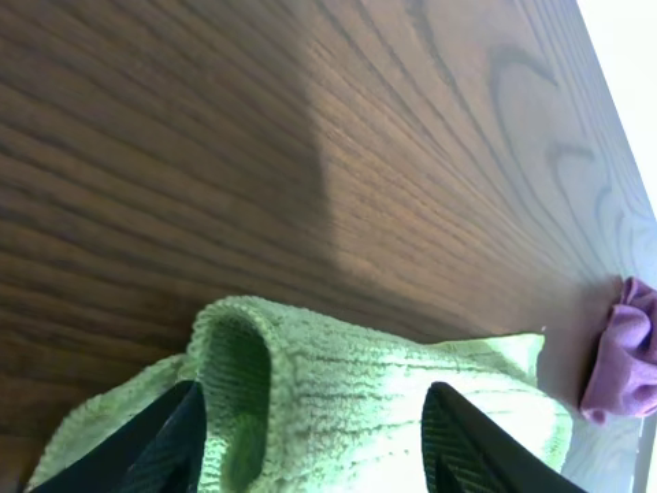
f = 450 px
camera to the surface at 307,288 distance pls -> ~142 mm
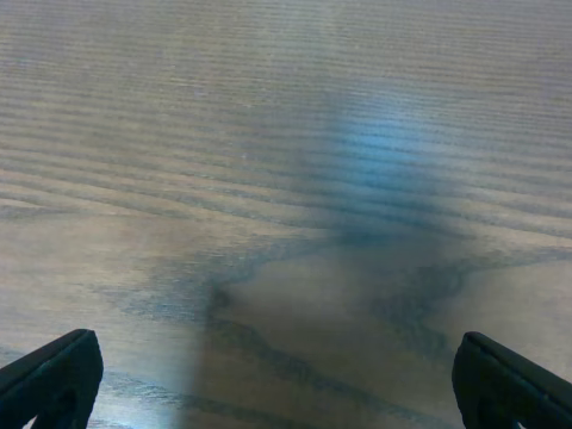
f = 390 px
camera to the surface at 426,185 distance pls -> ~188 mm
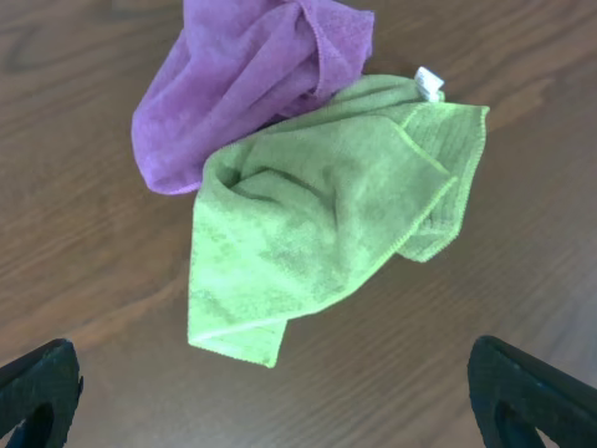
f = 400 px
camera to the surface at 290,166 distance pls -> ~279 mm
